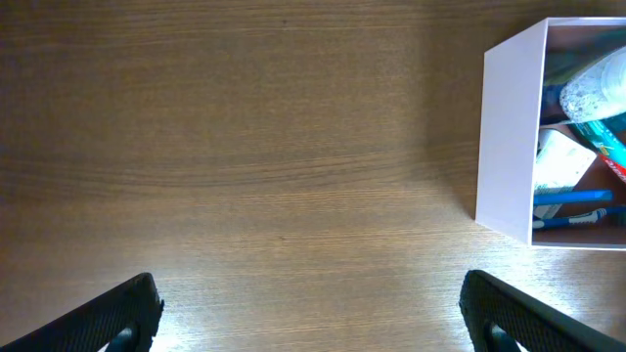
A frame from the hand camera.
Query: Can you measure the spot at (362, 184) to the spot at (77, 140)?
A: 33.1 cm
B: 70.0 cm
Result: A
Query: The spot at (464, 329) closer than 50 cm to the lens?
A: Yes
B: No
Result: A
Query: distance camera the spot at (516, 253)
A: 36.5 cm
B: 8.7 cm
C: 17.8 cm
Result: A
Query: How far from the camera would you say the spot at (266, 88) is?
A: 35.4 cm
B: 19.5 cm
C: 116.0 cm
D: 64.1 cm
Result: A
Query: I'd like the distance from the camera to the spot at (362, 184).
A: 62.8 cm
B: 36.1 cm
C: 20.7 cm
Result: B
